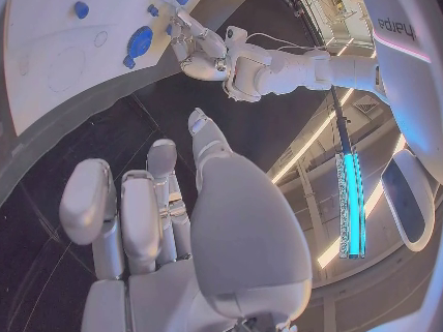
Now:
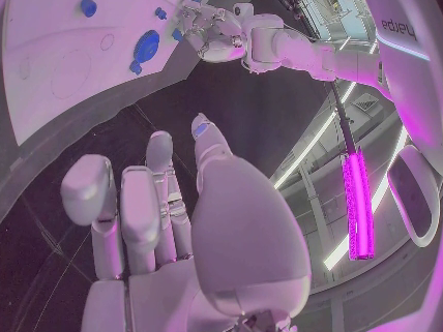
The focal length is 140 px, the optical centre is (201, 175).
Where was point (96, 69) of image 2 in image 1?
[91, 64]
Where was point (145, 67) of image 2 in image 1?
[138, 62]
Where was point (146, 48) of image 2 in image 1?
[139, 43]
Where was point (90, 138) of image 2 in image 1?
[88, 126]
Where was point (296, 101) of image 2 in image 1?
[295, 99]
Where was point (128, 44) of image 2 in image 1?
[122, 41]
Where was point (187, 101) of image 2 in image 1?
[185, 93]
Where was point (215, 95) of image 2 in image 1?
[213, 88]
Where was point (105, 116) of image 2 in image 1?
[101, 107]
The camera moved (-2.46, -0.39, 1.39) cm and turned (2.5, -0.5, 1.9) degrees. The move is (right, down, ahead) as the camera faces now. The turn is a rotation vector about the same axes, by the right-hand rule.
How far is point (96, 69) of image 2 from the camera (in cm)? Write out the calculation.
In image 1: (91, 64)
Lens distortion: too large to triangulate
Depth by eye ≈ 15.5 cm
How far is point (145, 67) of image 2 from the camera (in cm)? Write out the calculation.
In image 1: (138, 62)
Lens distortion: too large to triangulate
Depth by eye ≈ 29.1 cm
